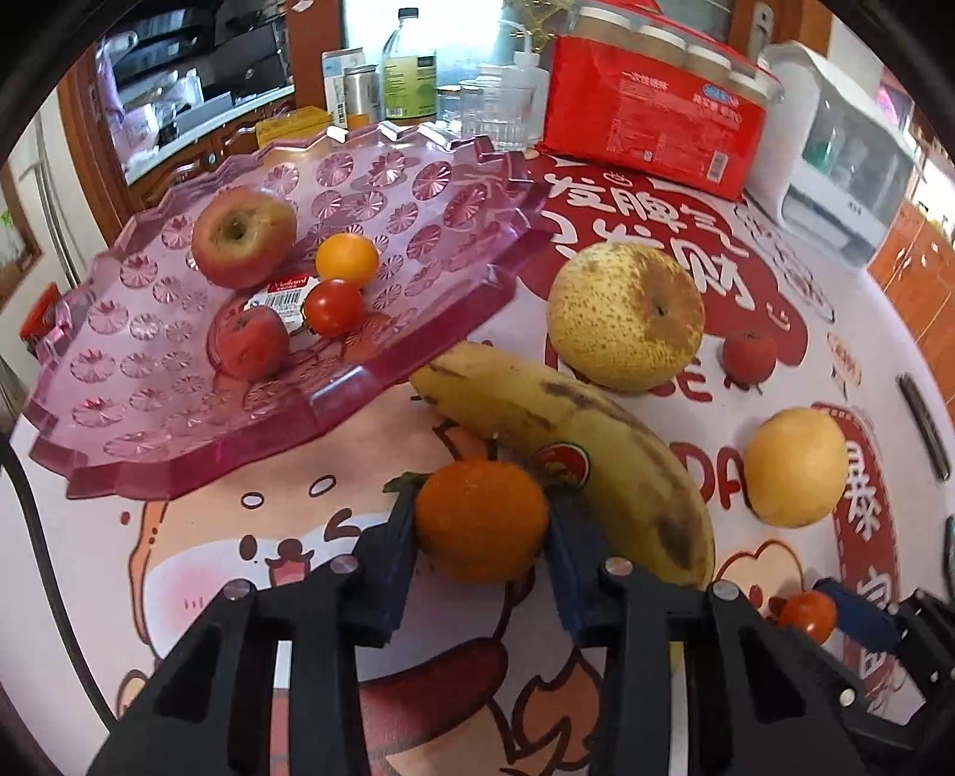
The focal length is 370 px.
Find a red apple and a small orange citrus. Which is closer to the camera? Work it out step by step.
Red apple: at (243, 233), depth ≈ 15.4 cm
Small orange citrus: at (478, 513), depth ≈ 9.3 cm
Compare the depths: 9.3 < 15.4
Answer: small orange citrus
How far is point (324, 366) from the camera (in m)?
0.159
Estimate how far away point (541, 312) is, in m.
0.187
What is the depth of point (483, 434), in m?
0.132
